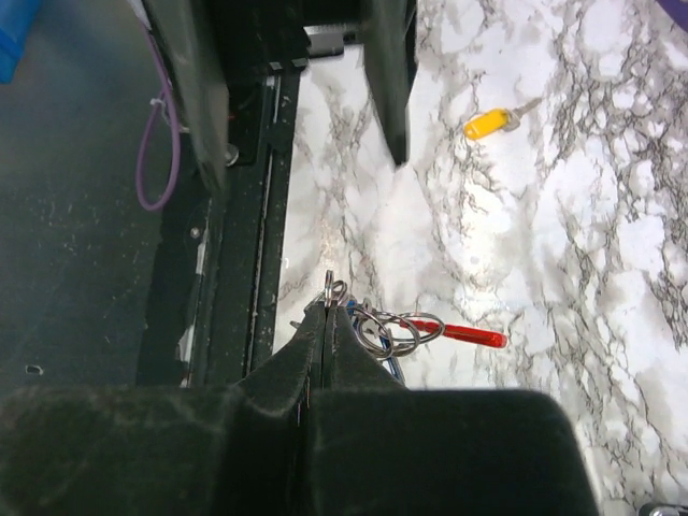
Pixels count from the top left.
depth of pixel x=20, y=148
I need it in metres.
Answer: 0.580 m
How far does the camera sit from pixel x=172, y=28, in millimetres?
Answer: 128 mm
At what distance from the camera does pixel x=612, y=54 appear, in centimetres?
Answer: 45.2 cm
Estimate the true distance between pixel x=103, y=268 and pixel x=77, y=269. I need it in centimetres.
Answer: 3.6 cm
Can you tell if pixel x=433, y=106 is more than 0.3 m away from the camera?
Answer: yes
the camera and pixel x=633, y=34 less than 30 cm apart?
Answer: no
